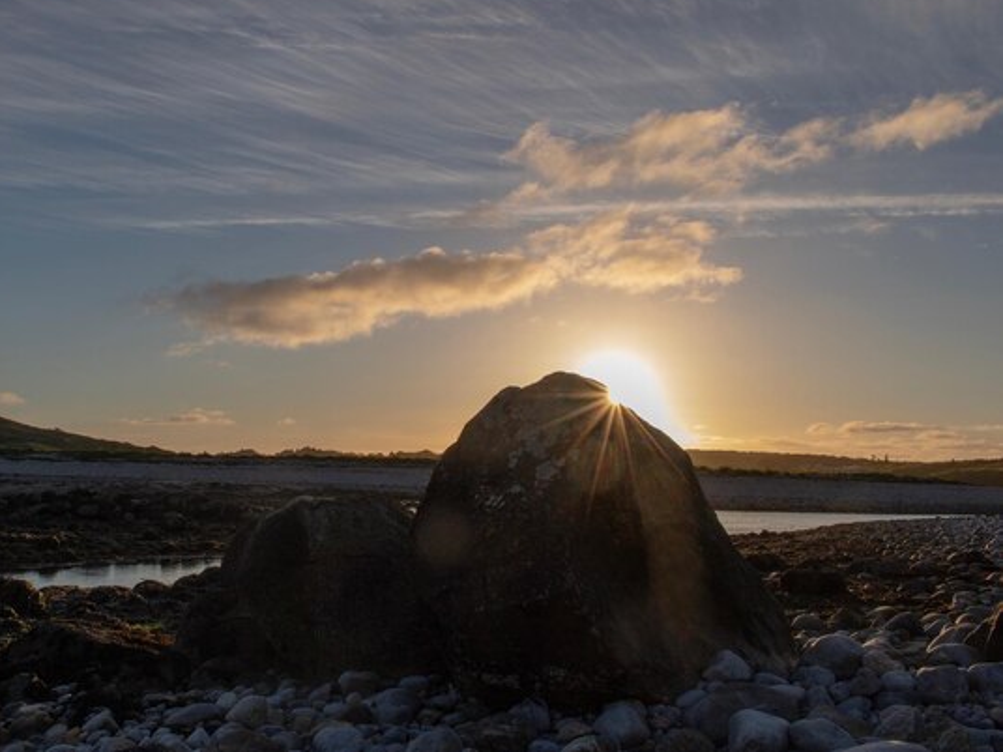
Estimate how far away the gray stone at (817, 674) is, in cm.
764.1
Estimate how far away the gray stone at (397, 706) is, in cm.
804.7
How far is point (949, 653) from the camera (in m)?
7.984
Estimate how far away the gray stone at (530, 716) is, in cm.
746.1
